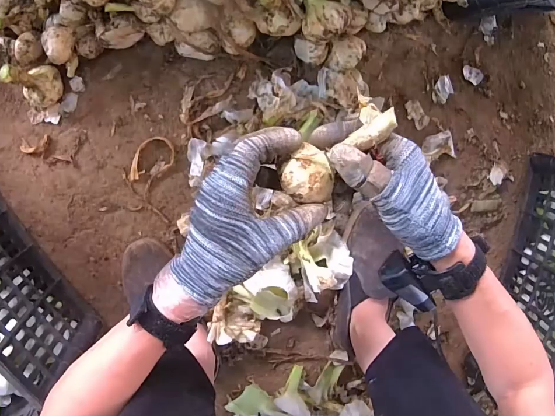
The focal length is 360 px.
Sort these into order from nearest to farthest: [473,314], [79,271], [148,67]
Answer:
[473,314] → [148,67] → [79,271]

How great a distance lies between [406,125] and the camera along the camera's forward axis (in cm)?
50.0

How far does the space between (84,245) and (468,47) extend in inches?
26.94

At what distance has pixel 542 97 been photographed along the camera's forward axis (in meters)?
0.508

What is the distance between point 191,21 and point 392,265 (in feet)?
1.111

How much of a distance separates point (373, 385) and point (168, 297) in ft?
0.891

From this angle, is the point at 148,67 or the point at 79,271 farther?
the point at 79,271

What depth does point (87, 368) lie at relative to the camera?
256 mm

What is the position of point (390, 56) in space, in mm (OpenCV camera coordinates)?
(169, -219, 472)

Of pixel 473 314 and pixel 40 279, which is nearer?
pixel 473 314

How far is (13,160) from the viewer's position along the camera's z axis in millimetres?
444

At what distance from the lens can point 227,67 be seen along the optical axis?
1.492 ft

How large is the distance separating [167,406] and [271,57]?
42.6 cm

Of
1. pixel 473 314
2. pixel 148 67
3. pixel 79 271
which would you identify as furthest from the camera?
pixel 79 271

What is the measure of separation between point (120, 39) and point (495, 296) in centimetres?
49.5

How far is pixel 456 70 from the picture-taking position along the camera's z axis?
48.8 cm

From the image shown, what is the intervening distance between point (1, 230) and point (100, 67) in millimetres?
296

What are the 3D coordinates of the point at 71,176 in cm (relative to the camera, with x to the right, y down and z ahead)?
(-29.7, -5.0, 45.9)

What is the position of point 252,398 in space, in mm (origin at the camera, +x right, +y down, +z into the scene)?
(-37, 338, 575)

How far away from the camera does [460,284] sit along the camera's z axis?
0.898 ft

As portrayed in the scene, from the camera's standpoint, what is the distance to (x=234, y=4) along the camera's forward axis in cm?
35.2

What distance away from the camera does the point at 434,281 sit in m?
0.293
